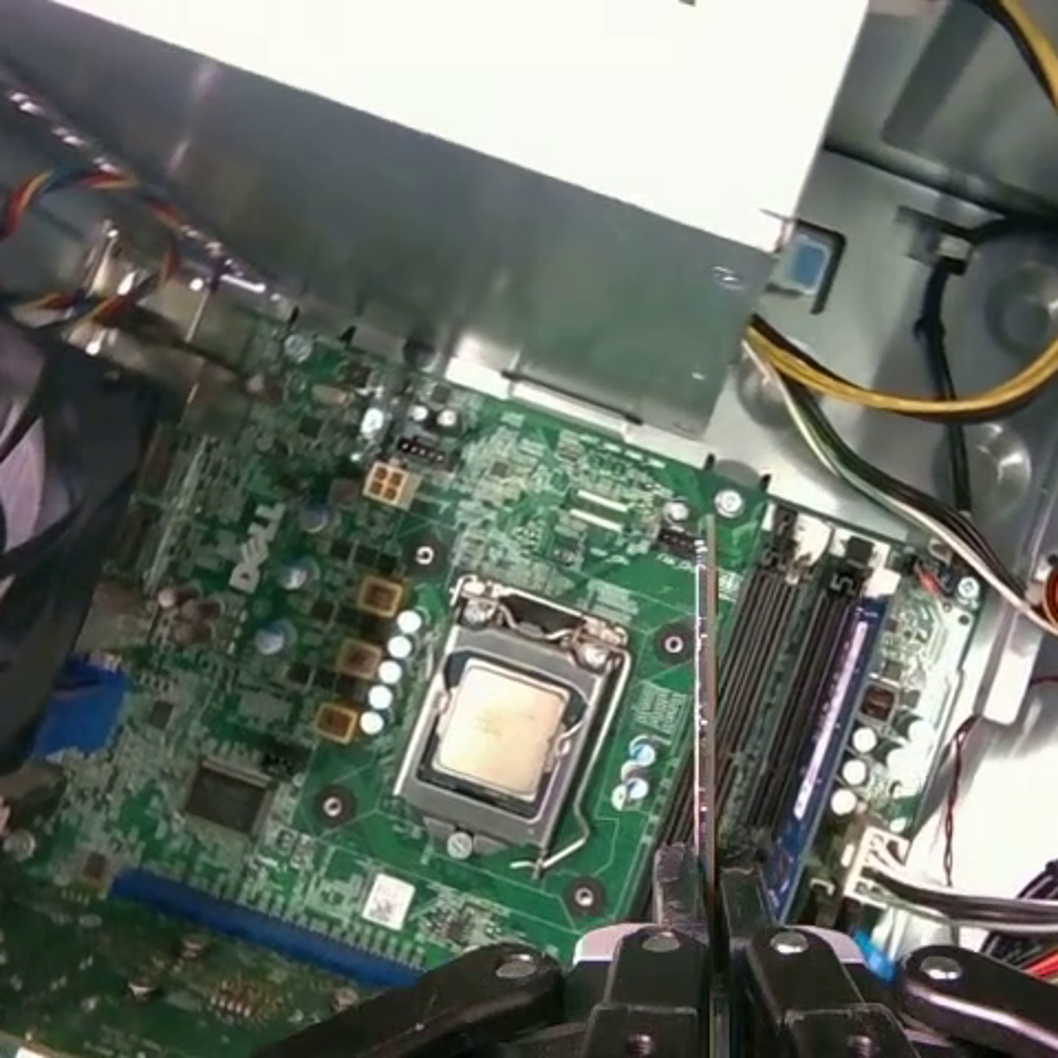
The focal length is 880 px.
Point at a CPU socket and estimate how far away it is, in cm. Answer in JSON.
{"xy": [532, 671], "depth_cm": 24.3}
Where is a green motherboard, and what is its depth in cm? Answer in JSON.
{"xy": [395, 611], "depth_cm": 24.7}
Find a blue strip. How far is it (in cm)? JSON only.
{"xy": [139, 887], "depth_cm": 23.5}
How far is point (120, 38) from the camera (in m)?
0.116
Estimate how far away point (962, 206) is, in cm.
26.8
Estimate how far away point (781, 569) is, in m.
0.237
